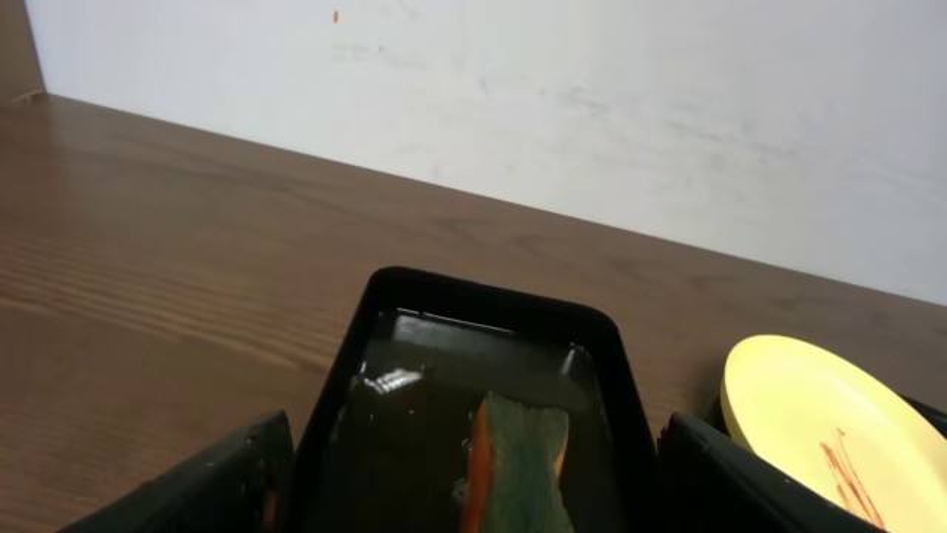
<question>My fingers vs the pale yellow plate near (814, 413): how far apart, left to right, in m?</question>
<answer>right by 0.249 meters</answer>
<question>Along the approach axis, how far is the pale yellow plate near (814, 413) ahead of the jaws, in m?</question>
<answer>0.198 meters</answer>
